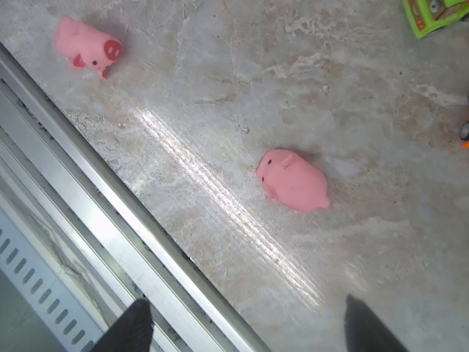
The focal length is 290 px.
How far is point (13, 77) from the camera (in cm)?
24.1
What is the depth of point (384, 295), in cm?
19.5
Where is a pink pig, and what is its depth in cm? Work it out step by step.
Location: (292, 181)
Opposite edges: (257, 165), (328, 195)
Size in the image = √((328 - 257)² + (195 - 165)²) = 77 px
Actual size ≈ 4.7 cm
Depth = focal length × actual size / size in the image = 290 × 4.7 / 77 = 17.7 cm
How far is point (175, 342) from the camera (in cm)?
22.8
